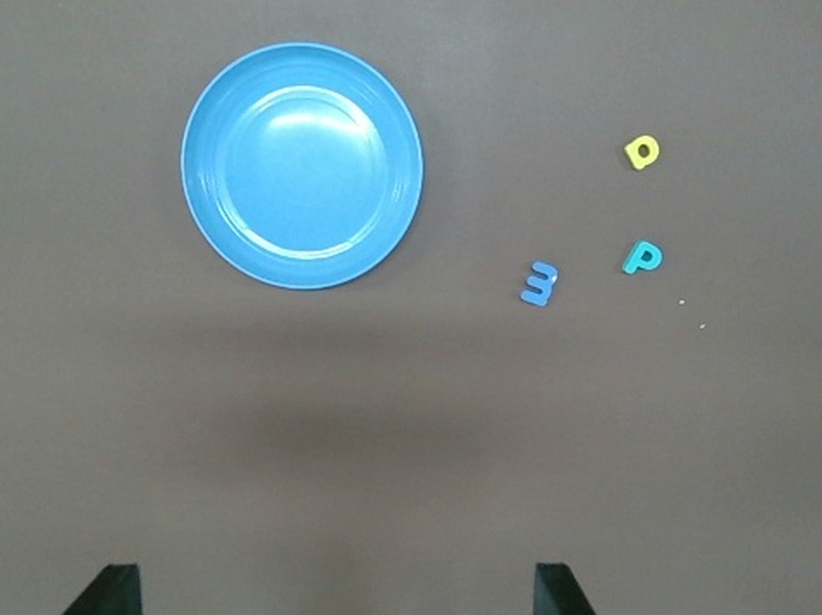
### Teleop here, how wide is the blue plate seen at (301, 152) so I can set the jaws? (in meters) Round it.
0.20 m

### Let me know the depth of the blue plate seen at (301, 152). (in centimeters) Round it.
56 cm

